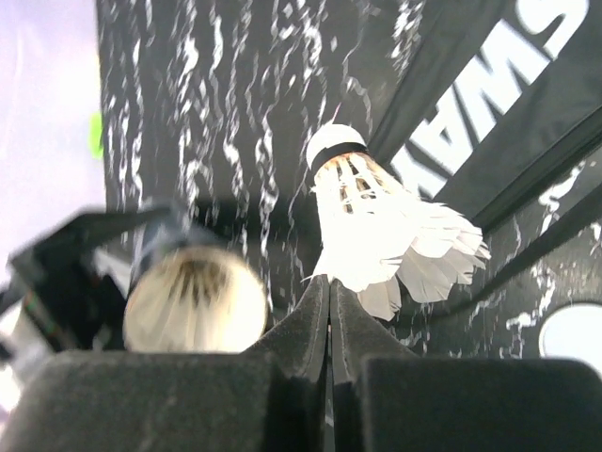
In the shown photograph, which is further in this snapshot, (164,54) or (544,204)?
(164,54)

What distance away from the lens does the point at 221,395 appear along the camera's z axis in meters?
0.032

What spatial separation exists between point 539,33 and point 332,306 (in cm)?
27.1

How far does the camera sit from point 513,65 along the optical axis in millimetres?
280

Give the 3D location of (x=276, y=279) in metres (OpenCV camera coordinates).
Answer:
(-0.028, 0.062, 0.476)

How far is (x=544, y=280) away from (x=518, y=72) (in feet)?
0.503

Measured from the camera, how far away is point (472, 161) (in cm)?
30.6

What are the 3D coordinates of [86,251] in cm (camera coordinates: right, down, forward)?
(-16.6, 2.0, 33.0)

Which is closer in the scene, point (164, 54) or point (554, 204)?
point (554, 204)

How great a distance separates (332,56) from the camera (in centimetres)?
38.4

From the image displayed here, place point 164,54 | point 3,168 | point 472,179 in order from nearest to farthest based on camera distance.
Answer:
point 472,179 → point 164,54 → point 3,168

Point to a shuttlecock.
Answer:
[388, 236]

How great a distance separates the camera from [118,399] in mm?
33

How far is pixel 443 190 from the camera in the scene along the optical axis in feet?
1.059

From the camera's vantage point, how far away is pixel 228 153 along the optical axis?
0.499 metres

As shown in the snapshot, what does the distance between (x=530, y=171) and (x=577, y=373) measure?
0.290 metres

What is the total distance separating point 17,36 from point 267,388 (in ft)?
2.587

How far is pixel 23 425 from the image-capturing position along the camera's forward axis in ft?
0.106
